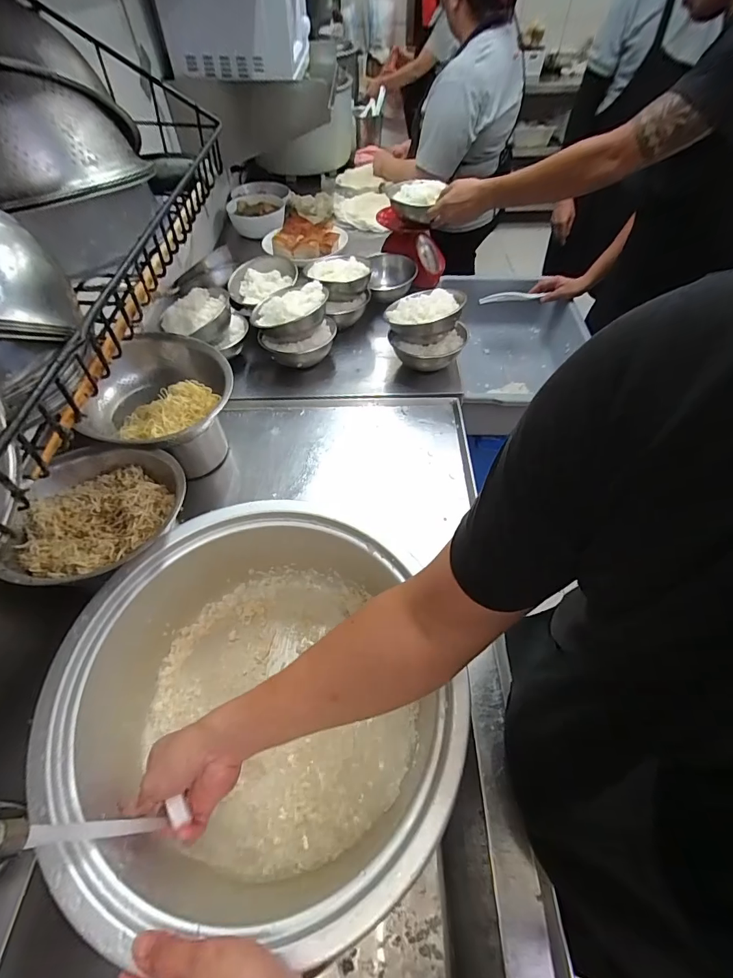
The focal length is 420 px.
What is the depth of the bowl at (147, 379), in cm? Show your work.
Edges: (90, 398), (229, 397)
Real size ≈ 24.3 cm
Size in pixels = sqrt((229 - 90)^2 + (398 - 397)^2) = 139 px
Distance from the camera = focal length * real size / size in pixels = 420 * 24.3 / 139 = 73.4 cm
